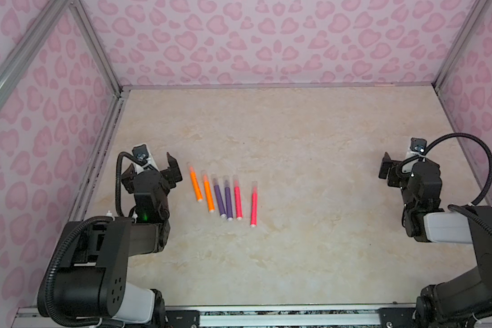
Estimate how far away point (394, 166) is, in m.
0.850
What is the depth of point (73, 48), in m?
1.013
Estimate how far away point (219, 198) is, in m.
0.947
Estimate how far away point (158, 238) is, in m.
0.683
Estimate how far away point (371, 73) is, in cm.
123.4
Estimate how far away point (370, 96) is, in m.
1.207
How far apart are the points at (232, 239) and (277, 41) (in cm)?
63.3
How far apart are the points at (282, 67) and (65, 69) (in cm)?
68.7
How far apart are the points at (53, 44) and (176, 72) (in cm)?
39.7
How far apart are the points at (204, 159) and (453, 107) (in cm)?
88.6
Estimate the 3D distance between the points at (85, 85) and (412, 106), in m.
1.101
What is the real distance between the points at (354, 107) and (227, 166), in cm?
48.6
